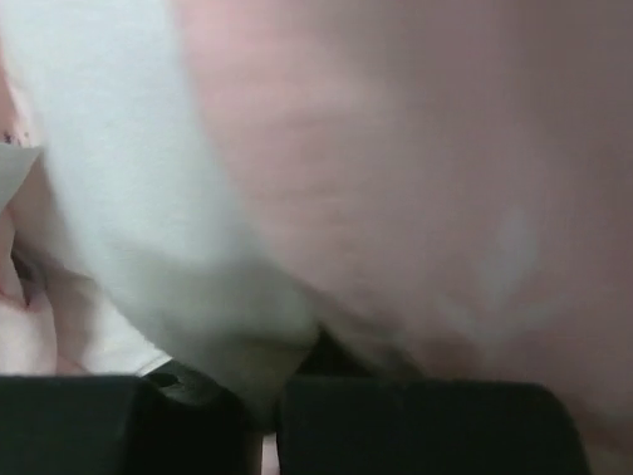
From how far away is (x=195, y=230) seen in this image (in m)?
0.111

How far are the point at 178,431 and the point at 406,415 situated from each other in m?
0.022

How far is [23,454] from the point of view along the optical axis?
0.099ft

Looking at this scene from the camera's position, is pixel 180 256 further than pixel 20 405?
Yes

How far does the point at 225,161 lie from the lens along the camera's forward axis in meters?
0.110

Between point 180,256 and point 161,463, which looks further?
point 180,256

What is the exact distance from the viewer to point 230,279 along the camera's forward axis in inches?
4.30

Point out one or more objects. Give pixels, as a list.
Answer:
- white pillow (122, 180)

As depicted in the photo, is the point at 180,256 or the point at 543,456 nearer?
the point at 543,456

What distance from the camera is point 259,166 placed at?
10.8 cm

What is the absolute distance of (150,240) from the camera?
11.5 centimetres

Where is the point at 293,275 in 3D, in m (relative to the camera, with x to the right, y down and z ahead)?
(-0.005, 0.008, 0.106)

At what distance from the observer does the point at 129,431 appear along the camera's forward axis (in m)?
0.032

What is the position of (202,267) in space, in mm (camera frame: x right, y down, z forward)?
(-26, 7, 111)

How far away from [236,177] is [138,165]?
1.08 inches

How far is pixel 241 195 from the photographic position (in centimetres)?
10.8

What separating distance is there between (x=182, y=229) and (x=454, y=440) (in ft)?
0.298
